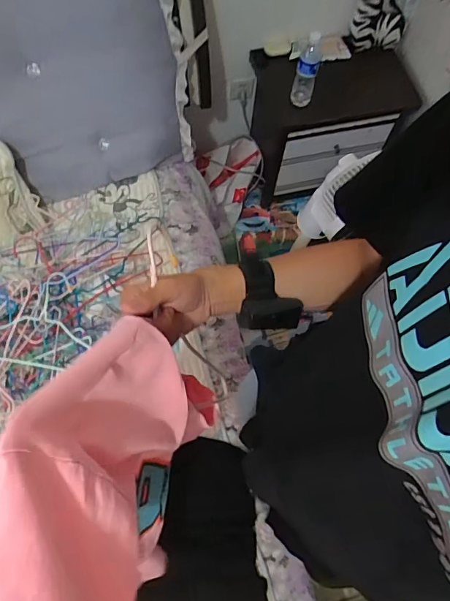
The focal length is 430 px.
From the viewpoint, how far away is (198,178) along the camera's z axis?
49.61 inches

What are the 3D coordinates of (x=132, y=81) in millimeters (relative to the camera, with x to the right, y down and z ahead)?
(-223, -527, 1038)

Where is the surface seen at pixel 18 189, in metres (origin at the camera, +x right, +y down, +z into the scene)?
(-0.507, -0.274, 1.058)

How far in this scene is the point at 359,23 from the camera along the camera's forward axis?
131.3 centimetres

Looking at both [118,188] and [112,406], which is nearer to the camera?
[112,406]

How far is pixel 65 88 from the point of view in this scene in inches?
39.80

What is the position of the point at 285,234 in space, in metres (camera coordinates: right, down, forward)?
(0.235, -0.255, 1.659)

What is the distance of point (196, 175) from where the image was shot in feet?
4.131

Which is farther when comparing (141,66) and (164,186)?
(164,186)

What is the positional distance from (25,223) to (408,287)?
100.3 cm

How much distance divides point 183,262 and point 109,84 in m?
0.463

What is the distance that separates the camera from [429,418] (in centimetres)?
26.5

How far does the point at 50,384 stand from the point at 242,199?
1.399m

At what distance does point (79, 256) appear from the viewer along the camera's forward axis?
101.1cm

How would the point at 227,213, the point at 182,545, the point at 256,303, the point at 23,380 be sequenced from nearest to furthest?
the point at 256,303 → the point at 182,545 → the point at 23,380 → the point at 227,213

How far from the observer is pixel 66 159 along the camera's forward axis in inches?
42.79

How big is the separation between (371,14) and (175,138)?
72.7 centimetres

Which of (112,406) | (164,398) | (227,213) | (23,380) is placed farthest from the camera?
(227,213)

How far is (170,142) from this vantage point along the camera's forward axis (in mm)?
1187

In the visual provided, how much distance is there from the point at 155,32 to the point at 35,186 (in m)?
0.485

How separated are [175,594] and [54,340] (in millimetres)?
565

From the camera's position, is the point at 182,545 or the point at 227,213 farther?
the point at 227,213

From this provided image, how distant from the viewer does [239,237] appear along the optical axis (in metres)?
1.657
